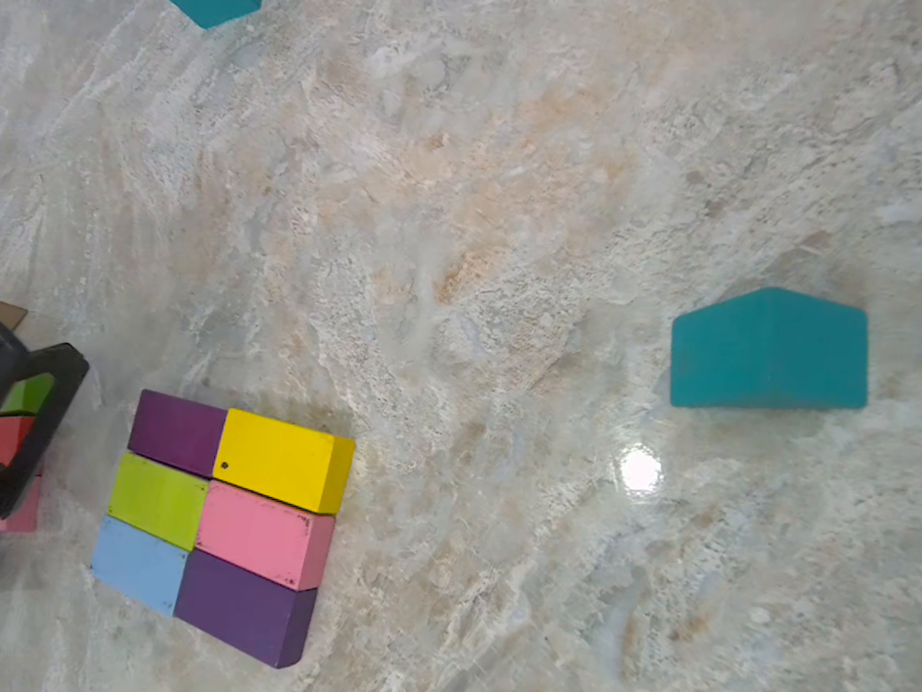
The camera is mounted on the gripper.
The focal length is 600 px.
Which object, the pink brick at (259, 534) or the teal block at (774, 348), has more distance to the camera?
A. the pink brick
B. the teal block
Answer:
A. the pink brick
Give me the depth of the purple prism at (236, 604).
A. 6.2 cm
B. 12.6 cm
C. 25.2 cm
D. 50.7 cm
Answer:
C. 25.2 cm
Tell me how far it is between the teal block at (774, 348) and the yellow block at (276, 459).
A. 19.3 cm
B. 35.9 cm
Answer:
A. 19.3 cm
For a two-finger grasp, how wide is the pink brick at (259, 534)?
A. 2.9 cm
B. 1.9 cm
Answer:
A. 2.9 cm
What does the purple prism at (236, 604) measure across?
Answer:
3.0 cm
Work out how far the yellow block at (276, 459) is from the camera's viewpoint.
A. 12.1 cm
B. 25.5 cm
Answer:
B. 25.5 cm
